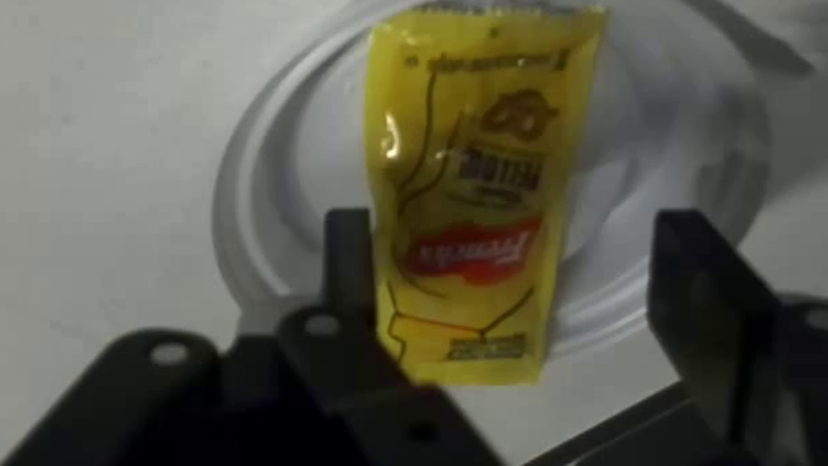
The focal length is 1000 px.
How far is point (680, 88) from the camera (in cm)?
17.4
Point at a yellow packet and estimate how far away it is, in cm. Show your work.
Position in the image: (482, 170)
Opposite edges: (369, 183), (567, 200)
Apparent span = √((567 - 369)² + (200 - 183)²) = 199 px
True span ≈ 3.5 cm
Depth = focal length · true span / apparent span = 1000 · 3.5 / 199 = 17.6 cm
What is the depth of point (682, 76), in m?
0.172
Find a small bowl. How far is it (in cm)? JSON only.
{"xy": [691, 122], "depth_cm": 17.9}
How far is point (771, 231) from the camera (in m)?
0.204
